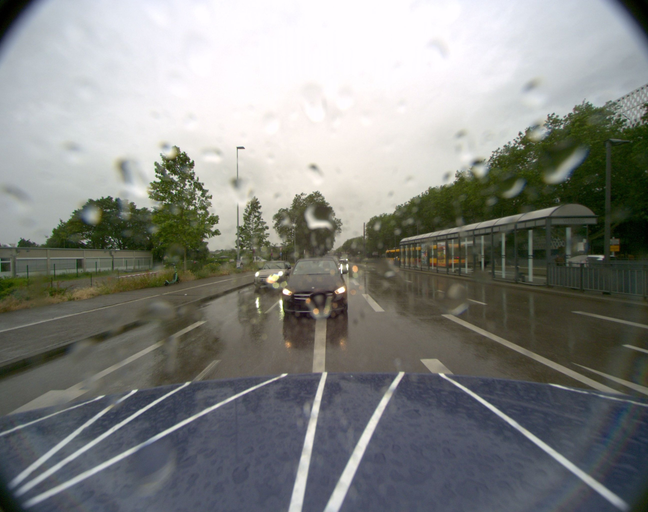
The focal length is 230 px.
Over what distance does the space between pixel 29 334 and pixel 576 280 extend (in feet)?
48.9

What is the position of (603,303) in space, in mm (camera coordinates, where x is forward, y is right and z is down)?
(6362, 7788, 1260)

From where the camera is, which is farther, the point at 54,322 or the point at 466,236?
the point at 466,236

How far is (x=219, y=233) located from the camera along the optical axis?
16518 mm

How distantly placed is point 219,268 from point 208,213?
473 cm

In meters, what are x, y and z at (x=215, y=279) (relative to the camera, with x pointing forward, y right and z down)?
(16.35, -7.87, 1.48)

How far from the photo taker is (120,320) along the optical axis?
20.0 feet

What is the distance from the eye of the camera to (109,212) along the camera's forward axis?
51.6m

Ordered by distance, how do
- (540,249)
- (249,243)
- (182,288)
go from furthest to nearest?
(540,249)
(249,243)
(182,288)

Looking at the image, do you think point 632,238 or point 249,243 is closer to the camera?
point 249,243

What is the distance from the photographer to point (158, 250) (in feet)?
190

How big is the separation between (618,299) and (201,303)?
13.4 m

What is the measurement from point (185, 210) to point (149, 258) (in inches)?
1777

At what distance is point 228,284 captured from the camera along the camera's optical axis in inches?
531

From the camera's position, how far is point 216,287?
12.2 metres

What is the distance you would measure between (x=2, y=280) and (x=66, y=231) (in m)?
58.5

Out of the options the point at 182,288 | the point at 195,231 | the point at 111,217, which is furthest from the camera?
the point at 111,217

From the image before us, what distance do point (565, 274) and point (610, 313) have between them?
2304 millimetres

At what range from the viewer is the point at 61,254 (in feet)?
111

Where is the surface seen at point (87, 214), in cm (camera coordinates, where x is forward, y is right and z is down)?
(4942, -5171, -951)

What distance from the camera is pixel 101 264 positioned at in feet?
131

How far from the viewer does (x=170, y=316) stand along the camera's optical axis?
6.81m

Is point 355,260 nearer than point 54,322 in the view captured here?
No
